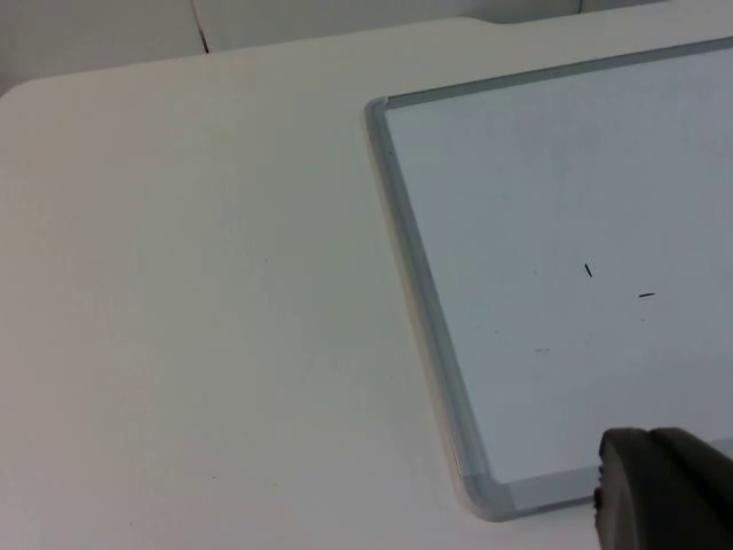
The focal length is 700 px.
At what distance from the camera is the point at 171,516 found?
41.0cm

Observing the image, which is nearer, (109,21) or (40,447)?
(40,447)

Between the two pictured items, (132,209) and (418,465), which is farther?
(132,209)

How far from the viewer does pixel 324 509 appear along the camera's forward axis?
0.404m

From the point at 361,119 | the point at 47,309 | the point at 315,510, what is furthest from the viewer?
the point at 361,119

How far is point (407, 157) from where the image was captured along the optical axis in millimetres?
599

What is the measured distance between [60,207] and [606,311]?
44.4 cm

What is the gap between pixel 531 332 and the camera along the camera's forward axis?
470 millimetres

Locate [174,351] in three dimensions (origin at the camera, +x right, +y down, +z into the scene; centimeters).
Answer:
(-13.6, 4.4, 48.7)

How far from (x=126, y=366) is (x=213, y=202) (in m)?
0.165

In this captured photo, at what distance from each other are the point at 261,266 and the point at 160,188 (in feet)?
0.448

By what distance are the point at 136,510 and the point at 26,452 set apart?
0.293 ft

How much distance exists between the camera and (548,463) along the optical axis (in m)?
0.410

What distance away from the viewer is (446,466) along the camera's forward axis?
415 mm

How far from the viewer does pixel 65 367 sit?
0.486m

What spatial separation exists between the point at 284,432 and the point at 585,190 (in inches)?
11.80

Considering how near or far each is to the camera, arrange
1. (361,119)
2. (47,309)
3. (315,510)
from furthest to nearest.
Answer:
1. (361,119)
2. (47,309)
3. (315,510)

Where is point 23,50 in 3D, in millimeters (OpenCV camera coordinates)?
(-346, -236, 705)

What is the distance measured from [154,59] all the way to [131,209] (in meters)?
0.224

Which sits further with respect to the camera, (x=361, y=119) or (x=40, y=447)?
(x=361, y=119)

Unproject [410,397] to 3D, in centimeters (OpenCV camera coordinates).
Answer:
(2.5, 7.0, 44.7)

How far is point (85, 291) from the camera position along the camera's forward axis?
531mm

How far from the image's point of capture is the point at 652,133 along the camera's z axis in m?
0.589
